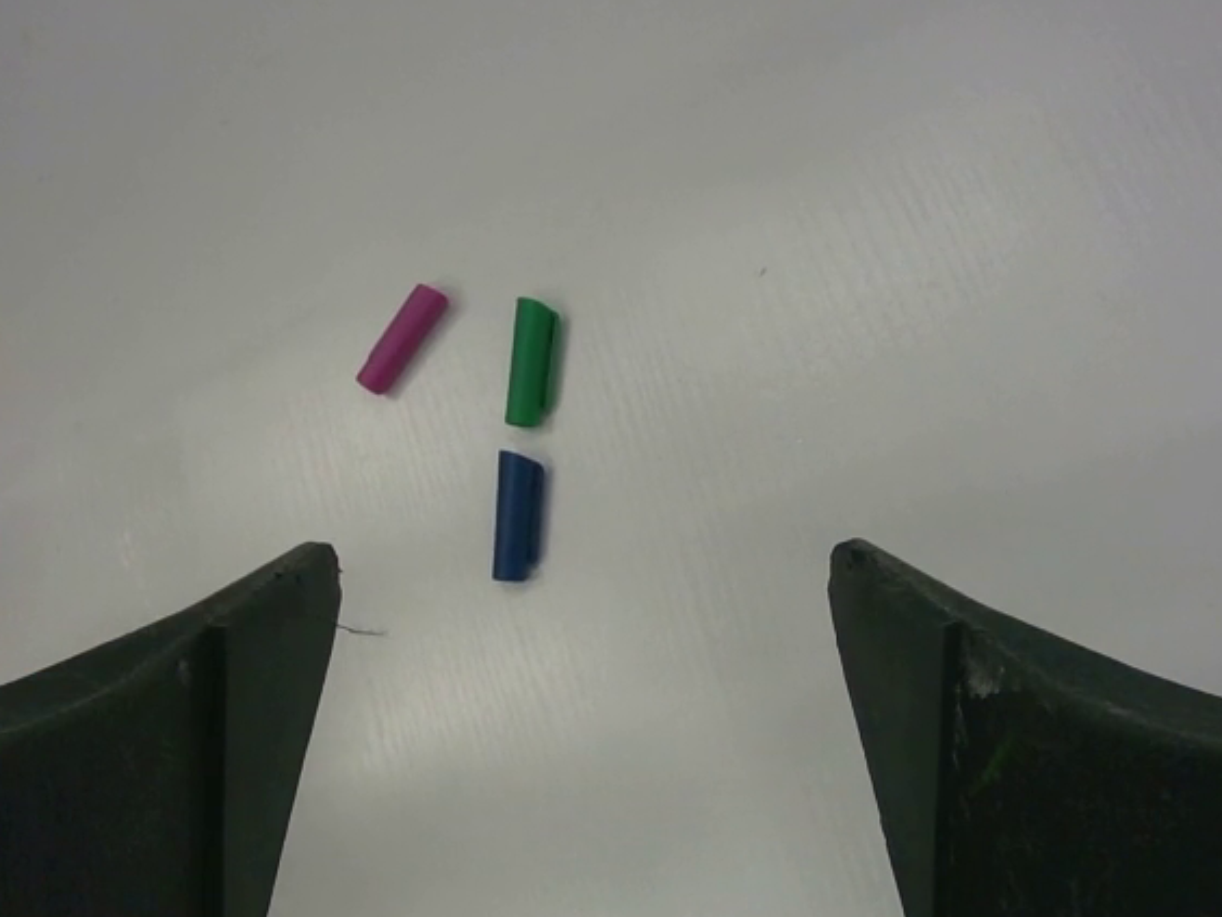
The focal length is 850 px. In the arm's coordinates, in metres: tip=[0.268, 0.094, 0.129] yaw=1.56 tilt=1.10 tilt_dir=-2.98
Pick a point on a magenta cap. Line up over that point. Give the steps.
Magenta cap: pixel (427, 306)
Going straight down, the gripper lands at: (711, 587)
Error right in the picture ≈ -0.091 m
Error up in the picture ≈ 0.096 m
Picture right, in the arm's axes = (cos(yaw), sin(yaw)) = (cos(1.56), sin(1.56)) = (0.011, 1.000)
Picture up, in the arm's axes = (-sin(yaw), cos(yaw)) = (-1.000, 0.011)
Move = error right × picture right + error up × picture up = -0.091 × (0.011, 1.000) + 0.096 × (-1.000, 0.011) = (-0.097, -0.090) m
Target = tip + move = (0.268, 0.094) + (-0.097, -0.090) = (0.171, 0.004) m
Distance to move = √((-0.097)² + (-0.090)²) = 0.132 m
Lined up before the move (within 0.02 m)? 0.132 ≥ 0.02, so no
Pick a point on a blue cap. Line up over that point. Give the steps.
Blue cap: pixel (518, 471)
Going straight down, the gripper lands at: (711, 587)
Error right in the picture ≈ -0.057 m
Error up in the picture ≈ 0.037 m
Picture right, in the arm's axes = (cos(yaw), sin(yaw)) = (cos(1.56), sin(1.56)) = (0.011, 1.000)
Picture up, in the arm's axes = (-sin(yaw), cos(yaw)) = (-1.000, 0.011)
Move = error right × picture right + error up × picture up = -0.057 × (0.011, 1.000) + 0.037 × (-1.000, 0.011) = (-0.038, -0.057) m
Target = tip + move = (0.268, 0.094) + (-0.038, -0.057) = (0.230, 0.037) m
Distance to move = √((-0.038)² + (-0.057)²) = 0.069 m
Lined up before the move (within 0.02 m)? 0.069 ≥ 0.02, so no
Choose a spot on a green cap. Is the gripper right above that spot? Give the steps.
Green cap: pixel (538, 324)
Going straight down, the gripper lands at: (711, 587)
Error right in the picture ≈ -0.051 m
Error up in the picture ≈ 0.084 m
Picture right, in the arm's axes = (cos(yaw), sin(yaw)) = (cos(1.56), sin(1.56)) = (0.011, 1.000)
Picture up, in the arm's axes = (-sin(yaw), cos(yaw)) = (-1.000, 0.011)
Move = error right × picture right + error up × picture up = -0.051 × (0.011, 1.000) + 0.084 × (-1.000, 0.011) = (-0.085, -0.050) m
Target = tip + move = (0.268, 0.094) + (-0.085, -0.050) = (0.183, 0.044) m
Distance to move = √((-0.085)² + (-0.050)²) = 0.099 m
Lined up (within 0.02 m)? 0.099 ≥ 0.02, so no
